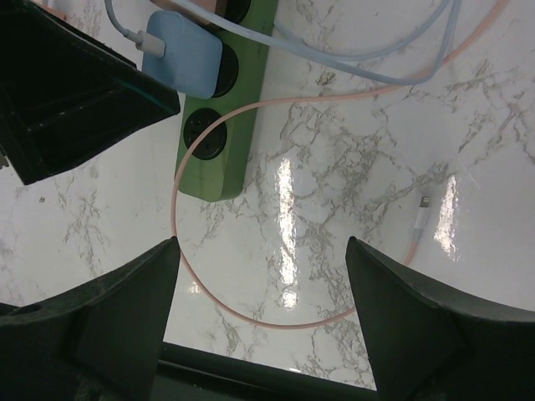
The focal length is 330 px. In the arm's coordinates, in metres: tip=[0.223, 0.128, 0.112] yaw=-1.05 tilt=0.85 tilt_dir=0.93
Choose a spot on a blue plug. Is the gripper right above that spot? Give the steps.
Blue plug: pixel (182, 58)
Going straight down, the gripper lands at: (320, 216)
Offset right in the image ≈ -0.061 m
Offset up in the image ≈ 0.098 m
Image right, in the arm's axes = (cos(yaw), sin(yaw)) = (cos(-1.05), sin(-1.05)) = (0.498, -0.867)
Image up, in the arm's axes = (-sin(yaw), cos(yaw)) = (0.867, 0.498)
Move = offset right × image right + offset up × image up = -0.061 × (0.498, -0.867) + 0.098 × (0.867, 0.498) = (0.055, 0.102) m
Target = tip + move = (0.223, 0.128) + (0.055, 0.102) = (0.278, 0.230) m
Distance to move = √(0.055² + 0.102²) = 0.116 m
Lined up (within 0.02 m)? 0.116 ≥ 0.02, so no
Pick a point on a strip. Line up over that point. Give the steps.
Strip: pixel (221, 159)
Going straight down, the gripper lands at: (320, 216)
Offset right in the image ≈ -0.063 m
Offset up in the image ≈ 0.042 m
Image right, in the arm's axes = (cos(yaw), sin(yaw)) = (cos(-1.05), sin(-1.05)) = (0.498, -0.867)
Image up, in the arm's axes = (-sin(yaw), cos(yaw)) = (0.867, 0.498)
Move = offset right × image right + offset up × image up = -0.063 × (0.498, -0.867) + 0.042 × (0.867, 0.498) = (0.005, 0.076) m
Target = tip + move = (0.223, 0.128) + (0.005, 0.076) = (0.228, 0.204) m
Distance to move = √(0.005² + 0.076²) = 0.076 m
Already lined up (within 0.02 m)? 0.076 ≥ 0.02, so no
